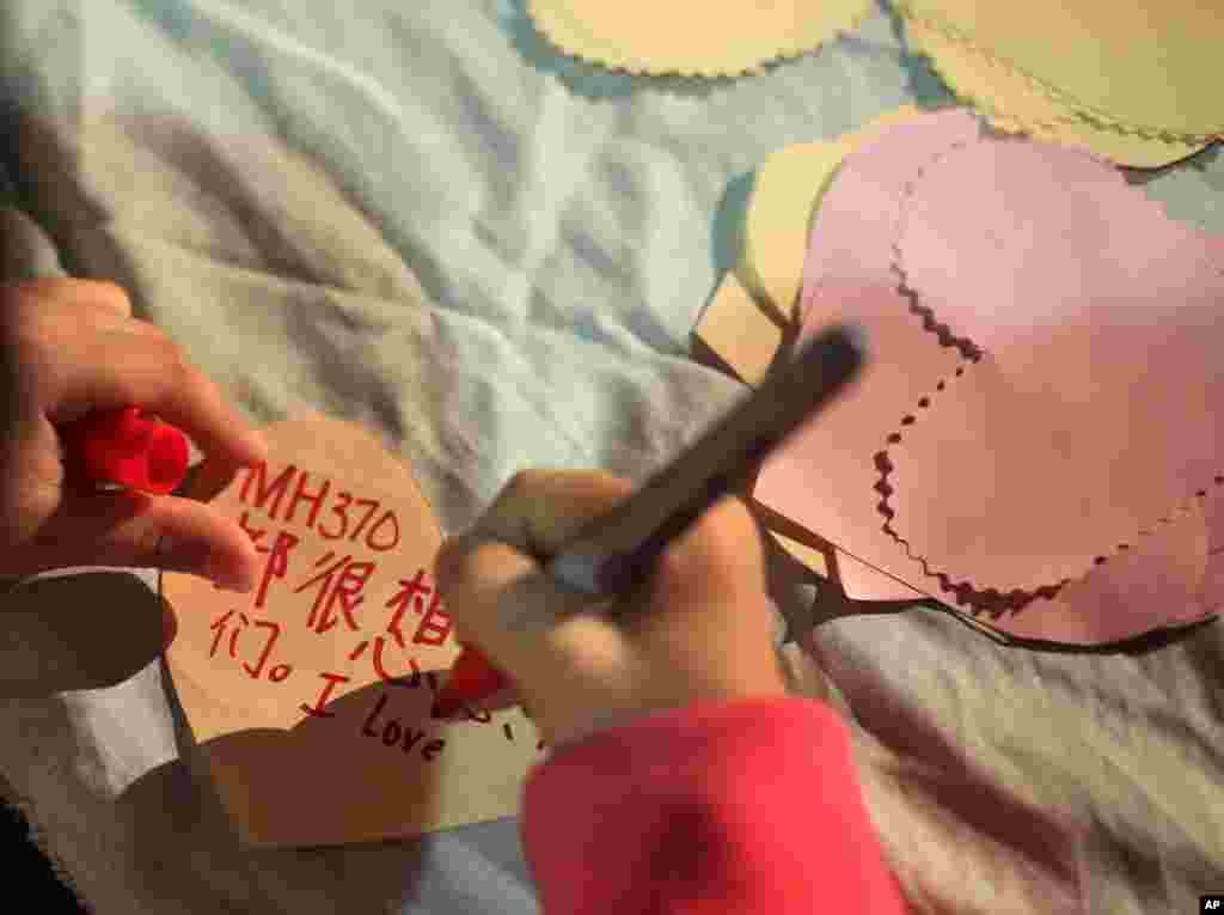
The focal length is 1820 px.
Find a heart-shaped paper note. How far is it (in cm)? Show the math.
Pixel: (897, 345)
Edge pixels: (849, 595), (893, 123)
Size in pixels = √((893 - 849)² + (595 - 123)²) = 474 px
Real size ≈ 11.3 cm
Depth = focal length × real size / size in pixels = 1820 × 11.3 / 474 = 43.4 cm
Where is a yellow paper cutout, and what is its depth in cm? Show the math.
Pixel: (332, 642)
Edge pixels: (281, 425), (379, 836)
Size in pixels = √((379 - 281)² + (836 - 425)²) = 423 px
Real size ≈ 9.5 cm
Depth = focal length × real size / size in pixels = 1820 × 9.5 / 423 = 40.9 cm
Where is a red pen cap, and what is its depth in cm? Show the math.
Pixel: (129, 450)
Edge pixels: (63, 433), (187, 465)
Size in pixels = √((187 - 63)² + (465 - 433)²) = 128 px
Real size ≈ 2.7 cm
Depth = focal length × real size / size in pixels = 1820 × 2.7 / 128 = 38.4 cm
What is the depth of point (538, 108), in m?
0.459
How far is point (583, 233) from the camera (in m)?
0.449
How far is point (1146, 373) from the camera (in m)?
0.439
